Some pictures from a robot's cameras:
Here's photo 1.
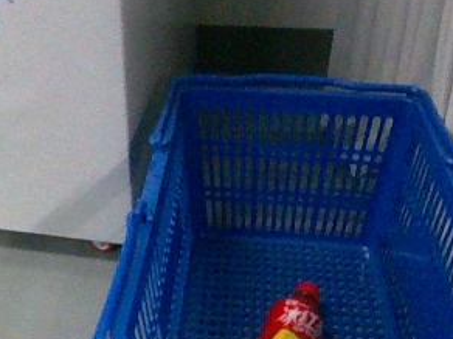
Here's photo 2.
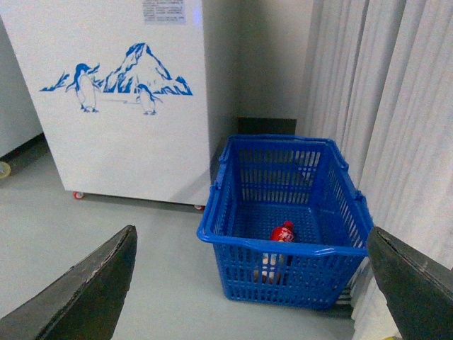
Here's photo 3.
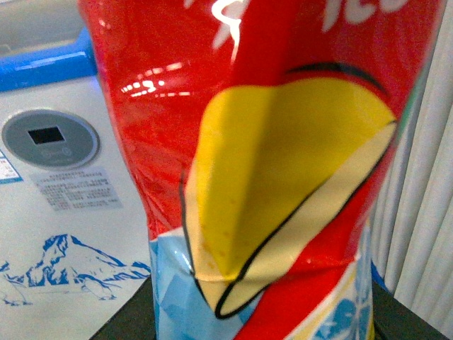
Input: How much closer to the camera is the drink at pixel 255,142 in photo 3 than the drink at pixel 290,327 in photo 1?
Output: 63.1 cm
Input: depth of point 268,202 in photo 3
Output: 6.1 cm
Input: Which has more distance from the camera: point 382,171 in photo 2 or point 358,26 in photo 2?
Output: point 358,26 in photo 2
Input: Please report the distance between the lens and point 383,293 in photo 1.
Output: 78.0 cm
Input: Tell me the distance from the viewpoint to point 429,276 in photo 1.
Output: 62.3 cm
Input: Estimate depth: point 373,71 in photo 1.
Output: 101.9 cm
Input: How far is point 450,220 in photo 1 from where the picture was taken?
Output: 54.2 cm
